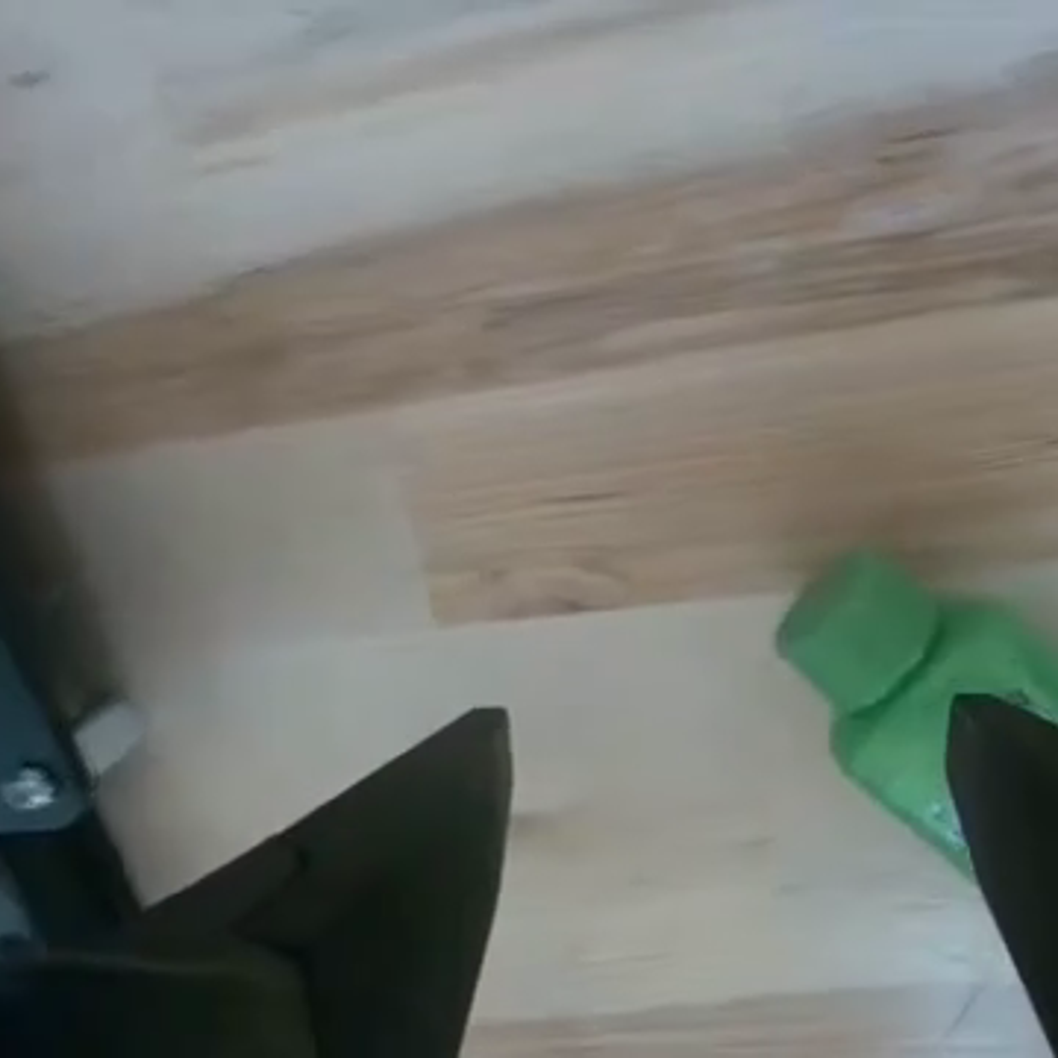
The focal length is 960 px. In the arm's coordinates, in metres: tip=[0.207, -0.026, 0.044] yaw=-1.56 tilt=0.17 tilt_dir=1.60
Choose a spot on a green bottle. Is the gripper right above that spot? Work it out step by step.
Green bottle: at (897, 648)
Going straight down, the gripper lands at: (766, 521)
Error right in the picture ≈ 0.023 m
Error up in the picture ≈ -0.016 m
Picture right, in the arm's axes = (cos(yaw), sin(yaw)) = (cos(-1.56), sin(-1.56)) = (0.011, -1.000)
Picture up, in the arm's axes = (-sin(yaw), cos(yaw)) = (1.000, 0.011)
Move = error right × picture right + error up × picture up = 0.023 × (0.011, -1.000) + (-0.016) × (1.000, 0.011) = (-0.016, -0.023) m
New position = tip + move = (0.207, -0.026) + (-0.016, -0.023) = (0.191, -0.049) m
Distance to move = √((-0.016)² + (-0.023)²) = 0.028 m
Lined up (within 0.02 m)? 0.028 ≥ 0.02, so no
